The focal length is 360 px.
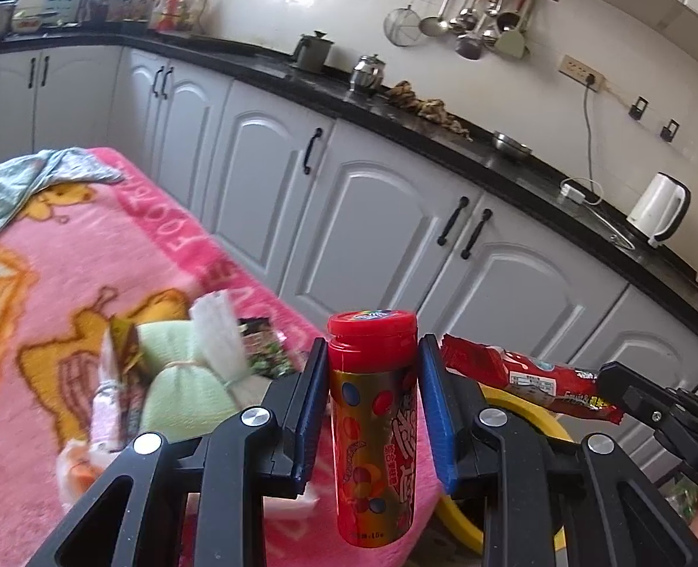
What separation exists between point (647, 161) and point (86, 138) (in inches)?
90.77

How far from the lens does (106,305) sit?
12.36 inches

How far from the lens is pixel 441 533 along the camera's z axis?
13.65 inches

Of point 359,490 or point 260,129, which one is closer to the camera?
point 359,490

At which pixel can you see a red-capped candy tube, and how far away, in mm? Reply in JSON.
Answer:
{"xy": [373, 423], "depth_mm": 106}

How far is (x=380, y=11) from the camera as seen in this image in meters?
1.123

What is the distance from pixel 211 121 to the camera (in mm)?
1015

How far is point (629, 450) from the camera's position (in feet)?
2.352

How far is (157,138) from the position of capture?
46.72 inches

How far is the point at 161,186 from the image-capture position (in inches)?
49.85

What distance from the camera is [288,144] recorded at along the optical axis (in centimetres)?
90.5

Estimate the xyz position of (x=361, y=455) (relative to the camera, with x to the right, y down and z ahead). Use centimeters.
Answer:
(0.3, 5.5, 10.7)

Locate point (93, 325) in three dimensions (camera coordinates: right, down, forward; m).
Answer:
(-0.253, 0.044, 0.290)

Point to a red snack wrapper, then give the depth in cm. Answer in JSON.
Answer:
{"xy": [526, 379], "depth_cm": 15.1}

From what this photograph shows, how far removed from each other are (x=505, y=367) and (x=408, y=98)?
113.1 cm

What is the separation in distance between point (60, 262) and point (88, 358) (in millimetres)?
151

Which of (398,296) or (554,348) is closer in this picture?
(554,348)

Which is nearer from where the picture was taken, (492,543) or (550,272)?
(492,543)

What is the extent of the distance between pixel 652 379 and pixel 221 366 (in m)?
0.940
